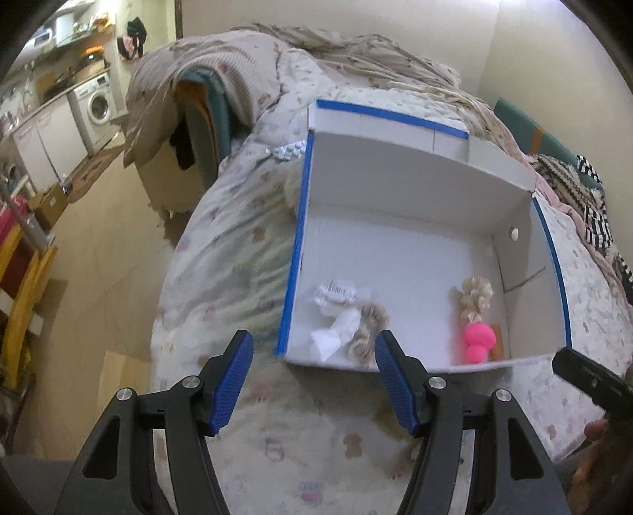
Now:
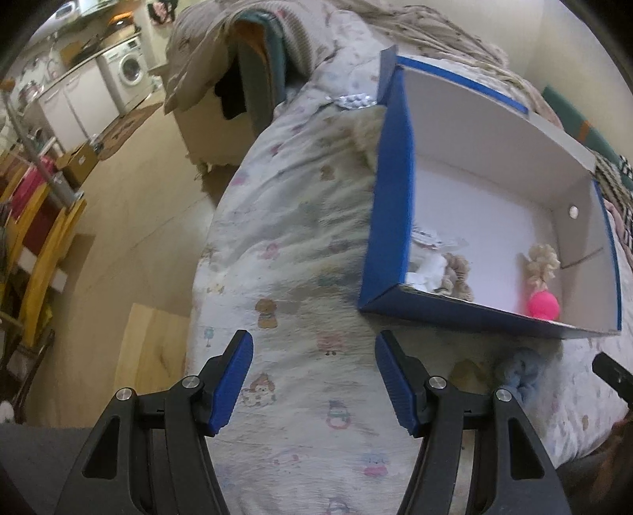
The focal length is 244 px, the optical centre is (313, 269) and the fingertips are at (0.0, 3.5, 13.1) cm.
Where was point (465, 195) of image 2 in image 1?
[390, 241]
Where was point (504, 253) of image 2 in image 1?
[435, 290]
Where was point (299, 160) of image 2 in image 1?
[234, 223]
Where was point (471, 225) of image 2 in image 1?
[395, 270]
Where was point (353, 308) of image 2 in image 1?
[278, 360]
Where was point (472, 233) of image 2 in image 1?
[396, 279]
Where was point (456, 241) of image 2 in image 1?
[370, 294]
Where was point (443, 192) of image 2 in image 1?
[366, 242]
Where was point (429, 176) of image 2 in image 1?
[352, 228]
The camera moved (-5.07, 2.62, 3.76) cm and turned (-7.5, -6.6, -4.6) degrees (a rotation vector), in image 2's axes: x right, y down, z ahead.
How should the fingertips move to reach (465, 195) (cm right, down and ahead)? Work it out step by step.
In image 1: (390, 241)
Lens distortion: too large to triangulate
Depth ≈ 26.2 cm
Right of the camera ≈ 19.6 cm
Down from the camera ≈ -9.6 cm
From the fingertips = (right, down, depth) − fingertips = (19.6, -9.6, 26.2) − (0.0, 3.5, 13.1) = (19.6, -13.1, 13.1) cm
Would closing now pinch that exact spot? no
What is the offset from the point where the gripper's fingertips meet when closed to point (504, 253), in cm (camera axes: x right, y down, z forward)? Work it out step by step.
In image 1: (435, 290)
Lens distortion: too large to triangulate
Depth ≈ 23.8 cm
Right of the camera ≈ 24.0 cm
Down from the camera ≈ -2.1 cm
From the fingertips = (right, down, depth) − fingertips = (24.0, -2.1, 23.8) − (0.0, 3.5, 13.1) = (24.0, -5.6, 10.7) cm
Would closing now pinch that exact spot? no
